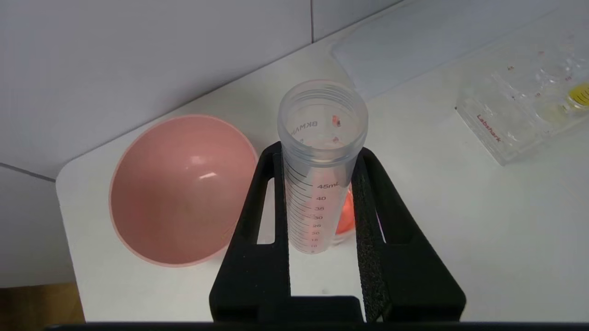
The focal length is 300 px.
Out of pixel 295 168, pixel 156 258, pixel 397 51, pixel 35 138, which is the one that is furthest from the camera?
pixel 397 51

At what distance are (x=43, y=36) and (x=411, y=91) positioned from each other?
0.381 m

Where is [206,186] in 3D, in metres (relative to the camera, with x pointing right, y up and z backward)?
(-0.101, -0.028, -0.353)

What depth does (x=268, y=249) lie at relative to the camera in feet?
0.254

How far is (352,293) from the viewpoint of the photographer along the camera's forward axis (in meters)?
0.311

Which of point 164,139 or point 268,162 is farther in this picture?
point 164,139

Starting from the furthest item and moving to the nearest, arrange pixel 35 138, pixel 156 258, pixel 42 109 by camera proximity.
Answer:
pixel 35 138 > pixel 42 109 > pixel 156 258

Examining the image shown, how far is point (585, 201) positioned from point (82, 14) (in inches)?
20.57

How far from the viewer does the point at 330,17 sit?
387 millimetres

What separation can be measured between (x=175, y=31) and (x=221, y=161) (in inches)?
5.68

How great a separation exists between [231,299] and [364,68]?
375mm

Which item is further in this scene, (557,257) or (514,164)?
(514,164)

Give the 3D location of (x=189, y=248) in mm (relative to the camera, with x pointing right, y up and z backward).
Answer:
(-105, -88, -306)

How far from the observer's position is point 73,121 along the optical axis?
1.086 feet

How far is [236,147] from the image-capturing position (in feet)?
1.040

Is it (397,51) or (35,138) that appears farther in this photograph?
(397,51)

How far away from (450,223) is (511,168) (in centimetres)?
9.9

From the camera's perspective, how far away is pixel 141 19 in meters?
0.269

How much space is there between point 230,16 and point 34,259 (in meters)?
0.667

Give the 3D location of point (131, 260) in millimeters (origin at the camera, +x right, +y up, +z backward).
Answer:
(-184, -112, -339)

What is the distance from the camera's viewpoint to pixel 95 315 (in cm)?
32.4

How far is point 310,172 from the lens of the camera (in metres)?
0.109

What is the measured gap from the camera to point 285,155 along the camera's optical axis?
0.369ft
